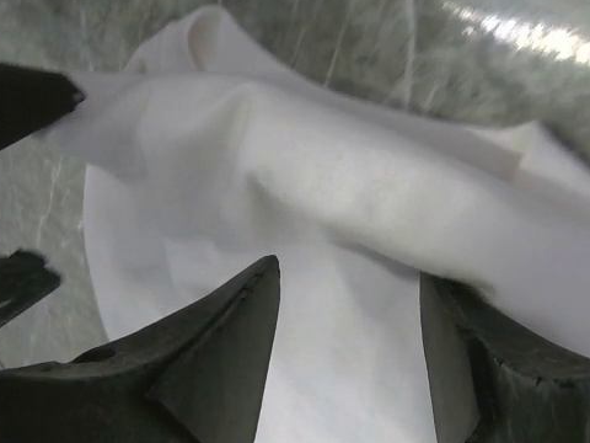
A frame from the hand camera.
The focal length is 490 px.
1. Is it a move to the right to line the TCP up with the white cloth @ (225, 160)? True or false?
false
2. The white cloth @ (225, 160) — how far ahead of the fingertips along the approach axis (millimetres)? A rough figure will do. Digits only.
49
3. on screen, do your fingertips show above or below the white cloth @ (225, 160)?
below
